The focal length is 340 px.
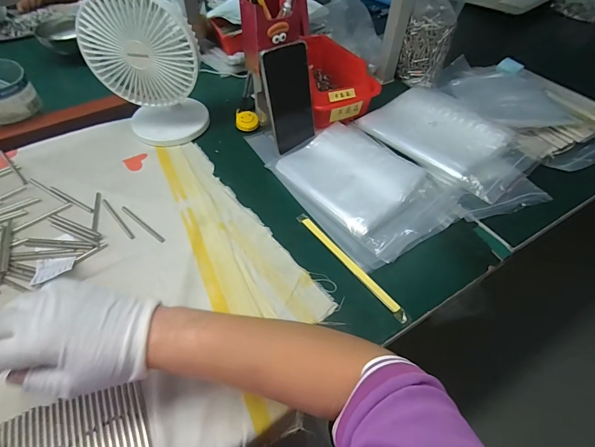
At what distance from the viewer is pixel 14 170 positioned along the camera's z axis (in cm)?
54.4

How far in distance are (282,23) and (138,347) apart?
1.417 ft

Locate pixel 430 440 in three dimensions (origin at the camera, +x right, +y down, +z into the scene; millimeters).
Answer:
(81, 132, 209)

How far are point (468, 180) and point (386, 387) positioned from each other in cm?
36.4

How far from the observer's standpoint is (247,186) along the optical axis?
533mm

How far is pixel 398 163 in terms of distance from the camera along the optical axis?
0.523 meters

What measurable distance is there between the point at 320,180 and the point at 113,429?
15.46 inches

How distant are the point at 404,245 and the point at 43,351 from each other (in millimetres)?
383

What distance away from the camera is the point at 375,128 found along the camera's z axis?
616 mm

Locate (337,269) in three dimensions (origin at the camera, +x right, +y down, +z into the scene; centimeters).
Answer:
(5.1, 5.9, 44.2)

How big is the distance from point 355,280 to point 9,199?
52.2 centimetres

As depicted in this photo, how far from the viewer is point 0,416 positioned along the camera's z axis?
1.132 ft

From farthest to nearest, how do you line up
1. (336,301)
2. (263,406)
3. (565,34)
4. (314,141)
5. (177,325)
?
(565,34) > (314,141) > (336,301) > (263,406) > (177,325)

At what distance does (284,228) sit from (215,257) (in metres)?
0.102

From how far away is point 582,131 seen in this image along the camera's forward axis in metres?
0.592

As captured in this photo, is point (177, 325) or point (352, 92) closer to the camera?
point (177, 325)

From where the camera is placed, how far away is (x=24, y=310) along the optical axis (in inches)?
10.65

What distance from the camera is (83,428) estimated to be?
33.3cm

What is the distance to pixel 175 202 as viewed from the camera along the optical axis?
0.511m

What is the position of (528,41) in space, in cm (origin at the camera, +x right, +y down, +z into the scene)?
(74.8, -58.7, 111.4)

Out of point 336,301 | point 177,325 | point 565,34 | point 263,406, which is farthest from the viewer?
point 565,34

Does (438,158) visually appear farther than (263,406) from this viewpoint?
Yes

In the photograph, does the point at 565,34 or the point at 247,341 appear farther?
the point at 565,34
